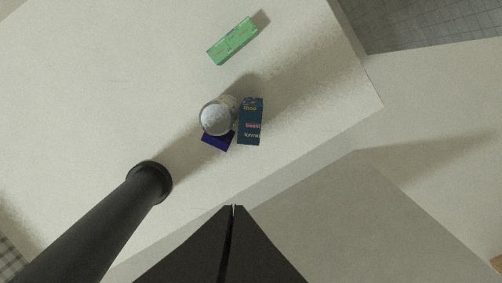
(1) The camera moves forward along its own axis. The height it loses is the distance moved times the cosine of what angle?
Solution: 13 degrees.
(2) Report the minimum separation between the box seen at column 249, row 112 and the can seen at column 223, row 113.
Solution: 8 millimetres.
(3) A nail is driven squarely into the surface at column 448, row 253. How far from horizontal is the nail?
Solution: 0 degrees.
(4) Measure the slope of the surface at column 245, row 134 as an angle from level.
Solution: 0 degrees.
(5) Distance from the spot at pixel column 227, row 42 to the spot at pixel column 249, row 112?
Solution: 138 millimetres.
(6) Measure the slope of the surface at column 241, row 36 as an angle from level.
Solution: 1 degree.
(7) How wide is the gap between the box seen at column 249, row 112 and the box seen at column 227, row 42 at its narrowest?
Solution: 72 millimetres.
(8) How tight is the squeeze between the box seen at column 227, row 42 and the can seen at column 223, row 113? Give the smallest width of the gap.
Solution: 52 millimetres.
